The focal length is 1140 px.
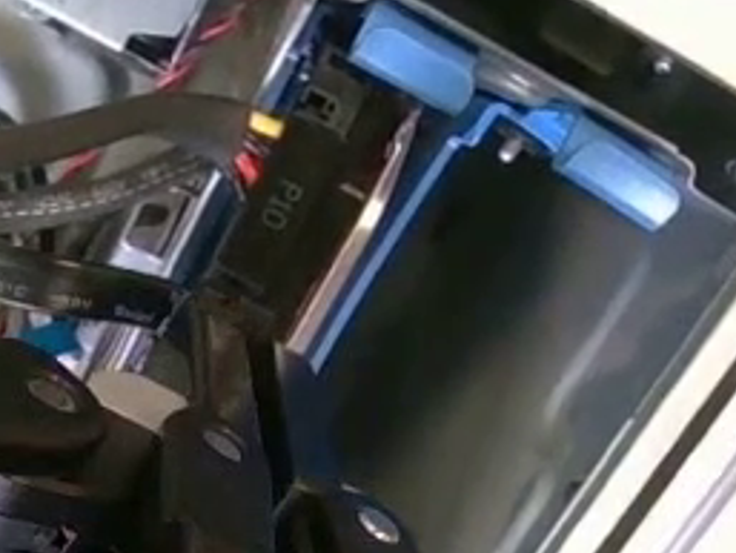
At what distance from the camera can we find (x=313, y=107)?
6.40 inches

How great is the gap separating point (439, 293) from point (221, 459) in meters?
0.172

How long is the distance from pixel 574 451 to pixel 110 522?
0.098 metres

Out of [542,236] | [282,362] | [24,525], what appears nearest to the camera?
[24,525]

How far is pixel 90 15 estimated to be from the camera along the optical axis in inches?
8.12

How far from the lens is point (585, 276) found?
216 mm

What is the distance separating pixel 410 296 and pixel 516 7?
0.147 metres

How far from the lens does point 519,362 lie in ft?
0.734

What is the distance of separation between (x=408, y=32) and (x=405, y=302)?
153mm

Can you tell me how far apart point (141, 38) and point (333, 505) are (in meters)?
0.114

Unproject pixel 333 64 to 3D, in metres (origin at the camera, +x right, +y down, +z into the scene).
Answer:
(-0.005, -0.029, 0.162)

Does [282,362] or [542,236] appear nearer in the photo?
[282,362]

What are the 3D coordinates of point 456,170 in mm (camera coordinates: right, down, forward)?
(22, -27, 311)

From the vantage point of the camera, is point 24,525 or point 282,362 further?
point 282,362

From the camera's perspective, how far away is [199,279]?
0.169 m

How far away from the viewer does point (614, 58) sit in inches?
6.44

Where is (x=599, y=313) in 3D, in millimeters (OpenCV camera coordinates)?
(39, 7, 205)

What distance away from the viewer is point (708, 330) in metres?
0.164

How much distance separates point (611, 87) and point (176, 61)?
8.3 centimetres

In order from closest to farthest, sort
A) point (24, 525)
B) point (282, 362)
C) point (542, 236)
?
1. point (24, 525)
2. point (282, 362)
3. point (542, 236)

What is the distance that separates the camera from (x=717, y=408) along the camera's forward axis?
0.543 feet

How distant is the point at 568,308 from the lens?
0.217 m
